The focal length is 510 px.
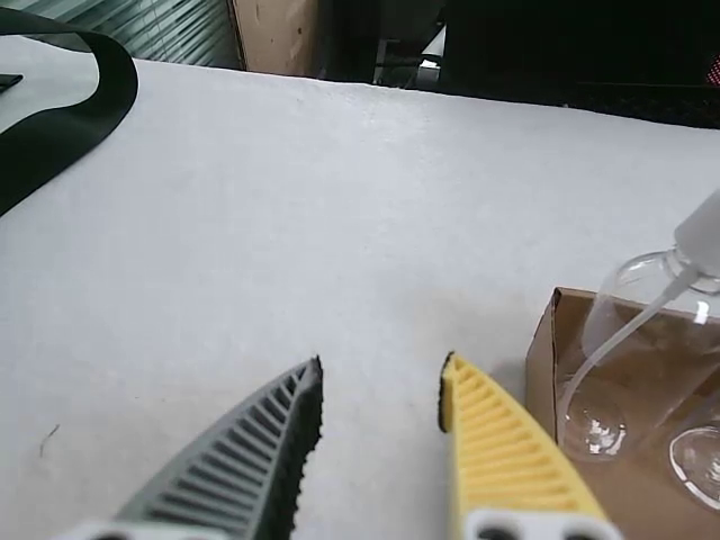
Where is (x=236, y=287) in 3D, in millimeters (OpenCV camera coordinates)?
(-74, 10, 305)

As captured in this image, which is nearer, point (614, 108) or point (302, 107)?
point (302, 107)

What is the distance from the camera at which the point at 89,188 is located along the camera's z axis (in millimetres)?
366

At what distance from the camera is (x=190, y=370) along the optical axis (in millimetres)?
265

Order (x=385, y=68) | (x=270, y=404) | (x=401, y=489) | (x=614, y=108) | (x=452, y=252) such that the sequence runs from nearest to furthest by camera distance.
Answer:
(x=270, y=404) → (x=401, y=489) → (x=452, y=252) → (x=614, y=108) → (x=385, y=68)

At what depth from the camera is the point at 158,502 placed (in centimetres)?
8.1

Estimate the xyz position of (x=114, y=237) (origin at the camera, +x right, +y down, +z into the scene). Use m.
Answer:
(-0.160, -0.021, 0.331)

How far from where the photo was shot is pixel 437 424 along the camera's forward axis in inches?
9.75

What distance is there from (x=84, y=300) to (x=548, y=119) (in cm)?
38.6

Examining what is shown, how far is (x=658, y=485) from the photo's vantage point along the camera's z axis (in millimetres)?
226

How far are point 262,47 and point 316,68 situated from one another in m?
0.385

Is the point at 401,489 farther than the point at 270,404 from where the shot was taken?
Yes

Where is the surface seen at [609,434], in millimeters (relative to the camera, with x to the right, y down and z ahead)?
(109, 72, 223)

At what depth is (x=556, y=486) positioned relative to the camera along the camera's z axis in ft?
0.297

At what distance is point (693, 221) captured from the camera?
0.480 ft

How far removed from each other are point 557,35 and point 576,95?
0.231 ft

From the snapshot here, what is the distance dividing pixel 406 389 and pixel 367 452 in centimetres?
3.9

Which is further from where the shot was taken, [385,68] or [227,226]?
[385,68]

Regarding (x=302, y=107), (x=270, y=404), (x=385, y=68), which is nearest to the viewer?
(x=270, y=404)

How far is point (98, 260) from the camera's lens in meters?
0.318

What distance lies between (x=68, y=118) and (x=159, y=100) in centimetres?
8.1

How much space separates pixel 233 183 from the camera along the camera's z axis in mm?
374

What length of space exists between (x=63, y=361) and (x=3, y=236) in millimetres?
120
